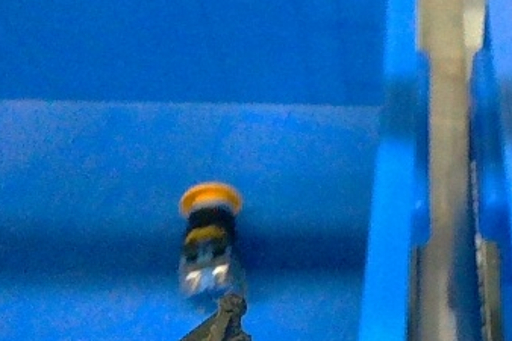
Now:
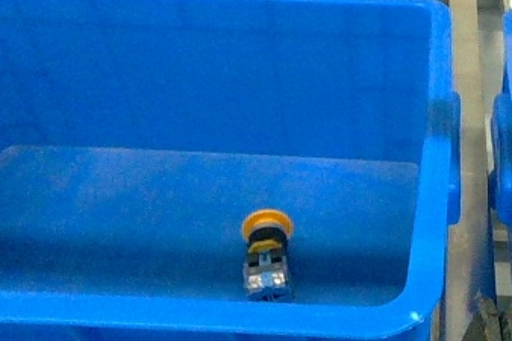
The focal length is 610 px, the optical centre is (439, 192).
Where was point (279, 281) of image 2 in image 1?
[222, 278]
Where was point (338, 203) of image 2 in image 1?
[293, 165]
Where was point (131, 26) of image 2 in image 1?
out of view
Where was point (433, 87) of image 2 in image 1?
[392, 54]
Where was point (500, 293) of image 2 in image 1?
[484, 282]
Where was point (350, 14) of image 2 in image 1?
out of view
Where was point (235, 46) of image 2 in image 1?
out of view
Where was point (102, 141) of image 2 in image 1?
[4, 93]
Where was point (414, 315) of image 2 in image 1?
out of view
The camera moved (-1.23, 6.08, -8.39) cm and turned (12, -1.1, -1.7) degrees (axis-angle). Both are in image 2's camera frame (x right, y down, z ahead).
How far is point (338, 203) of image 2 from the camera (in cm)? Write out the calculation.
Match in image 1: (293, 165)
Lens distortion: small
Corrected for the turn = (293, 165) rotated by (-12, 1.1, 1.7) degrees = (303, 289)
Parallax in y = 289 − 203 = 86 px
Pixels from centre = 289 − 192 = 97 px
Depth = (focal length × move down − pixels from centre × move ahead) / parallax = (610 × 6.08 − 97 × (-8.39)) / 86 = (3708.8 − (-813.83)) / 86 = 4522.63 / 86 = 52.6 cm
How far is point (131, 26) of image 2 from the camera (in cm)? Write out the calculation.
Match in image 1: out of view, so can't triangulate
Depth by eye ≈ 48.9 cm
